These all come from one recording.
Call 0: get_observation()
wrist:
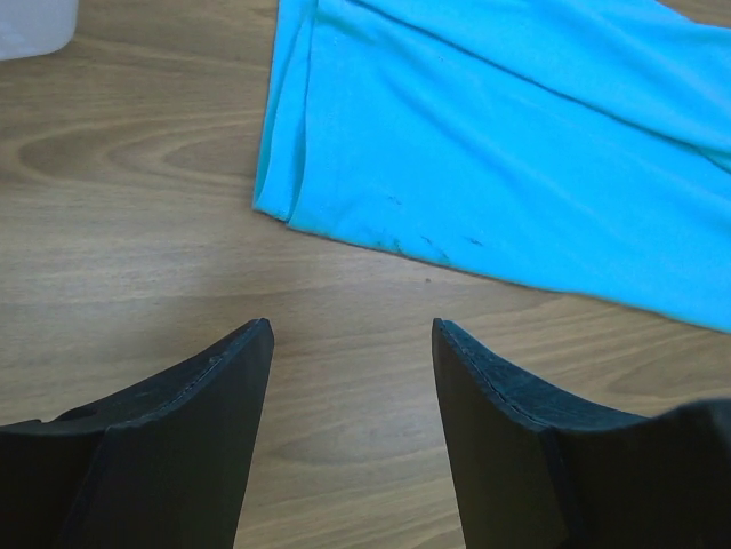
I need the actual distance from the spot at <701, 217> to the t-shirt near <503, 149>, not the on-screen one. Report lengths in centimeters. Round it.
16 cm

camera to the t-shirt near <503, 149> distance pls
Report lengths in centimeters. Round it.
26 cm

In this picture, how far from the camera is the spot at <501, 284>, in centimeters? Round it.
26 cm

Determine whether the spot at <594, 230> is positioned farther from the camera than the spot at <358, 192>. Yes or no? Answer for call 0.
yes

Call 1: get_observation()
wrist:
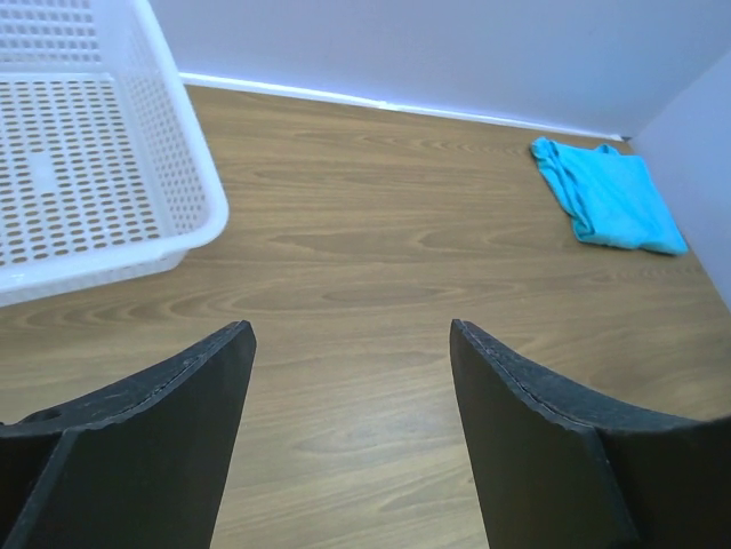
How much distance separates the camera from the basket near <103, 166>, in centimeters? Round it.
46 cm

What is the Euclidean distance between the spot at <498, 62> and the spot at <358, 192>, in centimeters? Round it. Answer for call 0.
12 cm

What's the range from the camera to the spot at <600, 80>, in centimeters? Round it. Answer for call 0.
29 cm

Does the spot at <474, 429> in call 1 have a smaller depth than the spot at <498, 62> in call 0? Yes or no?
yes

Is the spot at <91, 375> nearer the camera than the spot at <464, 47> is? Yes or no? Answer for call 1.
yes

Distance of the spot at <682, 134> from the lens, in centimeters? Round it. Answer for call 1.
82 cm

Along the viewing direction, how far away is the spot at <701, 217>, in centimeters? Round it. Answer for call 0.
31 cm

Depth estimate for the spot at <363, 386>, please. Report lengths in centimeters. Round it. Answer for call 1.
45 cm

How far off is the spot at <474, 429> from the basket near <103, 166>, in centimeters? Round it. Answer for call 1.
48 cm

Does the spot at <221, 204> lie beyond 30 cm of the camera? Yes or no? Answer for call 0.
no

